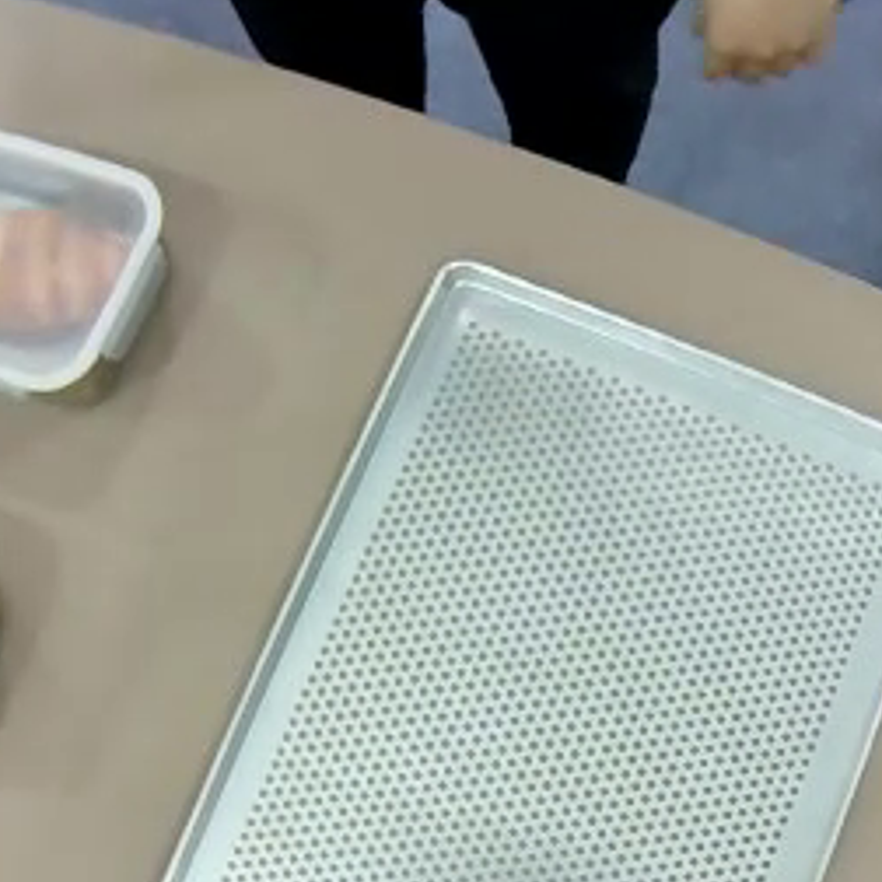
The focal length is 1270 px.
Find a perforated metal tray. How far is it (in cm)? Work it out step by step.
Position in the image: (526, 799)
Opposite edges: (288, 601), (838, 827)
Span in pixels = √((838 − 288)² + (827 − 601)²) = 595 px
Actual span ≈ 30.8 cm
Depth = focal length × actual span ÷ span in pixels = 1270 × 30.8 ÷ 595 = 65.7 cm
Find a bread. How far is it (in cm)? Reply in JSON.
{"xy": [22, 274], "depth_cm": 64.8}
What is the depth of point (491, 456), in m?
0.669
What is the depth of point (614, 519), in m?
0.663
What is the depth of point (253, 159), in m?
0.703
